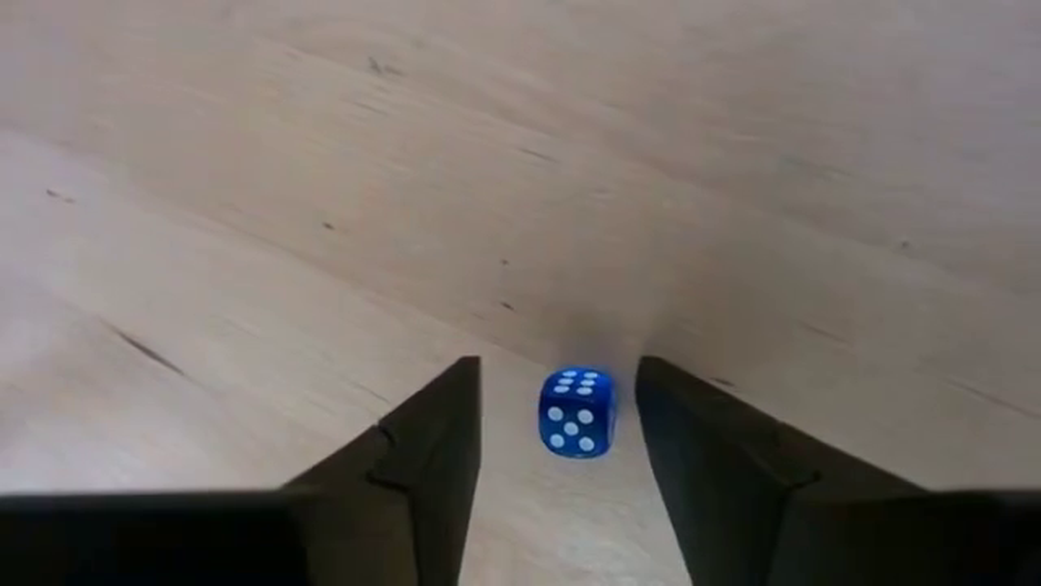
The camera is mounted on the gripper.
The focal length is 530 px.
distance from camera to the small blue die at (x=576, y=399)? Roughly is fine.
10cm
